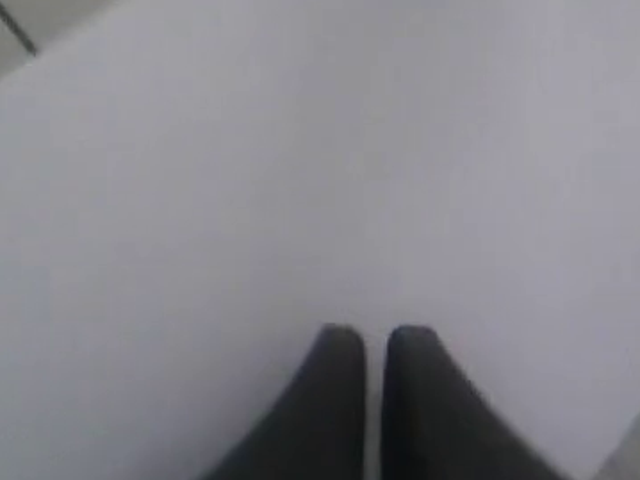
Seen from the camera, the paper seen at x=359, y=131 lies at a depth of 6.0 inches.
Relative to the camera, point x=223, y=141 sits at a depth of 5.7 inches.
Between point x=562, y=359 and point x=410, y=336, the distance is 1.6 inches.
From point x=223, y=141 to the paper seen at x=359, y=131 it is 0.9 inches.
